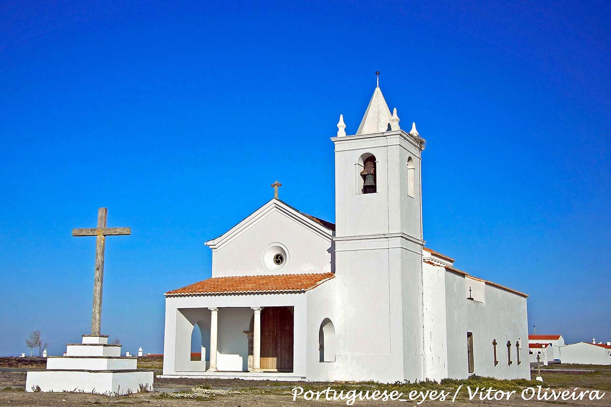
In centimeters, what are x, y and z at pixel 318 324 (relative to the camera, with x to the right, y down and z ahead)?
(46, 445, 2534)

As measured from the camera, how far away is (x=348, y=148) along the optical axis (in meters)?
27.5

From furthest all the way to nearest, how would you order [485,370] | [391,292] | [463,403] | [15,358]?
[15,358] → [485,370] → [391,292] → [463,403]

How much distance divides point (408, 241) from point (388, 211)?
149cm

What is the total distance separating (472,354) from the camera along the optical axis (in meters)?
29.2

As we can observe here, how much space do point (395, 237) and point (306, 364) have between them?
5.75m

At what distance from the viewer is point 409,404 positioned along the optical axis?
1712cm

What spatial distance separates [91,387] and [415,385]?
1118 centimetres

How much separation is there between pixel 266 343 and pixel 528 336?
16.3m

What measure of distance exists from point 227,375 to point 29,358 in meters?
21.4

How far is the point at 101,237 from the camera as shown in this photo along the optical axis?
62.4ft

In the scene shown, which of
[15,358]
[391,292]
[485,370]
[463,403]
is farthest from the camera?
[15,358]

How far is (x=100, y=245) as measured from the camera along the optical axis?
19047 mm

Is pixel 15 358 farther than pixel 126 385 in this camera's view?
Yes

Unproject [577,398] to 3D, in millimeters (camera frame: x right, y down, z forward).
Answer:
(8651, 6202, 21922)

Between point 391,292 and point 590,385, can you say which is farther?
point 590,385

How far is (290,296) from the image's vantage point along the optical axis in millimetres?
25016

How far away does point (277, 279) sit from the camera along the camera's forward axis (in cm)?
2730

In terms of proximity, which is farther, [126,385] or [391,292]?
[391,292]

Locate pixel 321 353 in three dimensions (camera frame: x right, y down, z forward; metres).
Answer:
(0.62, 5.78, 26.59)

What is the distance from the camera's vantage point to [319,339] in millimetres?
26125

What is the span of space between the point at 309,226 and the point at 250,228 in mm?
2793

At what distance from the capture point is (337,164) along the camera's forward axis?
1089 inches
